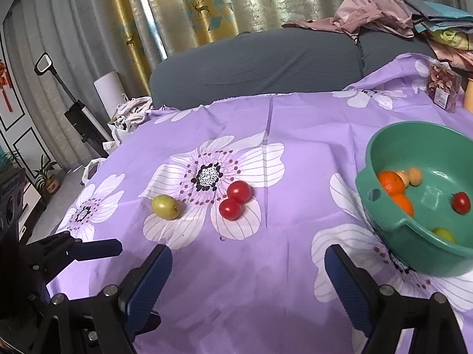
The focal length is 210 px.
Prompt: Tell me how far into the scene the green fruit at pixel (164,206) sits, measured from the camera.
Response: approximately 10.9in

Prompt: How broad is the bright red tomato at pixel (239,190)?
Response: approximately 1.3in

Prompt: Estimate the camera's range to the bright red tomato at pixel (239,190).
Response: approximately 10.8in

